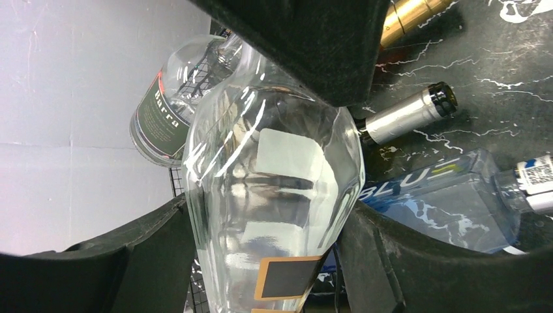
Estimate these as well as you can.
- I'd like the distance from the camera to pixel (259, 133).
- Pixel (259, 133) appears at a camera distance of 8.8 centimetres.
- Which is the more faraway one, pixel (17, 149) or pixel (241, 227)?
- Depth comparison of pixel (17, 149) and pixel (241, 227): the farther is pixel (17, 149).
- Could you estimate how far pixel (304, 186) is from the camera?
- Pixel (304, 186) appears at a camera distance of 9.0 centimetres.
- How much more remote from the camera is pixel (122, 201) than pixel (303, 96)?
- How much farther pixel (122, 201) is than pixel (303, 96) from the camera: 44.5 centimetres.
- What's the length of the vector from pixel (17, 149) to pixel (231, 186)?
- From pixel (17, 149) to pixel (231, 186) it is 49.5 centimetres.
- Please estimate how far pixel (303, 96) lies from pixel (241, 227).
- distance from pixel (303, 96) to pixel (241, 227) is roughly 4.9 centimetres
